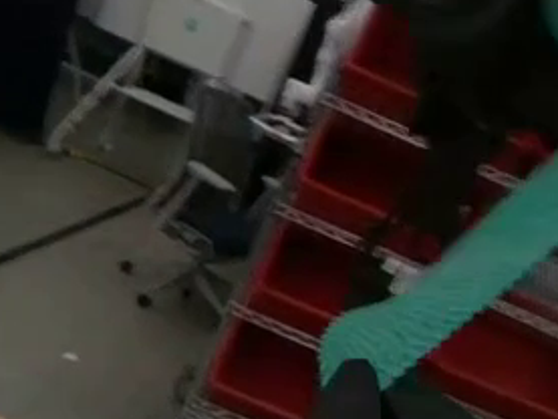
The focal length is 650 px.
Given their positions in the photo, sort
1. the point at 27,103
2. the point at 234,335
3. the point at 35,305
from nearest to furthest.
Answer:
the point at 234,335
the point at 35,305
the point at 27,103

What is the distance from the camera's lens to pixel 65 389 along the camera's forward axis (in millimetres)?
2253

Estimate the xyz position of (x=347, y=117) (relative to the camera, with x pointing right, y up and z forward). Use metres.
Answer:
(0.193, 0.251, 1.842)

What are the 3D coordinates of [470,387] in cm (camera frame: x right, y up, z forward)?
(56.3, -52.3, 184.7)

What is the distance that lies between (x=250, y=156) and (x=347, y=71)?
1.41m

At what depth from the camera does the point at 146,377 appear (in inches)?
99.37

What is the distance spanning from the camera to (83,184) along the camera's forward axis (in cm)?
451.5

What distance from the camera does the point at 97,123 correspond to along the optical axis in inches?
205.47

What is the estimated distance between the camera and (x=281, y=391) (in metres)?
1.96

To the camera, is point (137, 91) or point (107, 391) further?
point (137, 91)

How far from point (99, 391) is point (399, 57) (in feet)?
5.01

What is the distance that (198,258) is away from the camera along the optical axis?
10.809 feet

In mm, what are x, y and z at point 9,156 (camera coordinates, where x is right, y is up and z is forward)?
(-1767, 339, 4433)

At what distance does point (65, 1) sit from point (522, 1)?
4.90m

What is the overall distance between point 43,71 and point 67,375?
2987 mm

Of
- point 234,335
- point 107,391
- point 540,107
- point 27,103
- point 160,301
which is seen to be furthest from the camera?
point 27,103

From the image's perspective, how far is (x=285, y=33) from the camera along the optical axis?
16.105 ft

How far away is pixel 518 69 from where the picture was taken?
0.21 meters

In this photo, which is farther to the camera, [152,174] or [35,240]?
[152,174]

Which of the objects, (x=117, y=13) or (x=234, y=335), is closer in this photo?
(x=234, y=335)

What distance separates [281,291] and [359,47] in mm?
714

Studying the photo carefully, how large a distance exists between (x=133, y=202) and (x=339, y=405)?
4.66m

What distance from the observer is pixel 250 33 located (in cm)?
494.3
